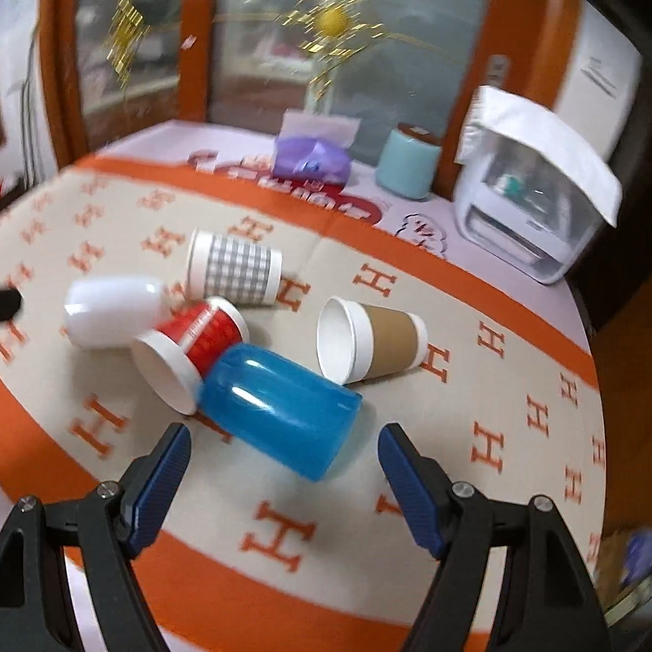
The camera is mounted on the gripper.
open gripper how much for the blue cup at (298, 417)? 6.4 cm
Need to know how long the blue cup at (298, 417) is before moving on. 10.2 cm
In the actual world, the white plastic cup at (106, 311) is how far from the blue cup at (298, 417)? 17.8 cm
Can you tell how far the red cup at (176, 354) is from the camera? 19.4 cm
